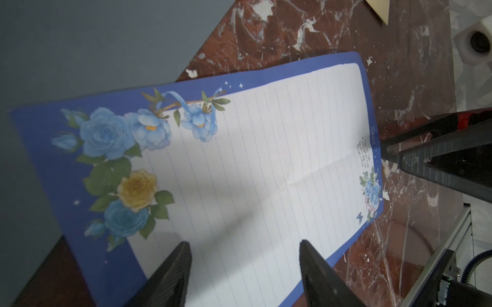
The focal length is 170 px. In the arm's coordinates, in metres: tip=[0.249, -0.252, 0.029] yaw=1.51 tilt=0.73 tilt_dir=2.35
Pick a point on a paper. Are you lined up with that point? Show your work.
Paper: at (255, 173)
Where the gripper would land if lowered vertically: (229, 236)
Offset right in the image ≈ 0.020 m
Offset up in the image ≈ 0.038 m
Image right, in the arm's axes = (cos(yaw), sin(yaw)) = (cos(1.51), sin(1.51)) = (0.061, 0.998)
Image up, in the arm's axes = (-sin(yaw), cos(yaw)) = (-0.998, 0.061)
Move = offset right · image right + offset up · image up = 0.020 · (0.061, 0.998) + 0.038 · (-0.998, 0.061) = (-0.037, 0.022) m
Target = tip + move = (0.249, -0.252) + (-0.037, 0.022) = (0.212, -0.230) m
Length of the move = √((-0.037)² + 0.022²) = 0.043 m
Lined up (within 0.02 m)? 0.043 ≥ 0.02, so no
